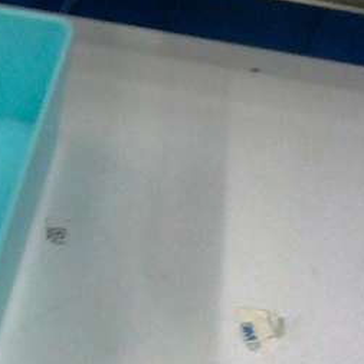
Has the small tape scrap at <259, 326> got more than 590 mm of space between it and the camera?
no
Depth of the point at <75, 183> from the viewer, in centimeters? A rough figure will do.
41 cm
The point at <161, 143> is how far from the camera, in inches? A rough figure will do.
18 in
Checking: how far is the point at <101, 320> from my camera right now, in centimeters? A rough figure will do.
35 cm
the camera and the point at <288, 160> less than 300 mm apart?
no
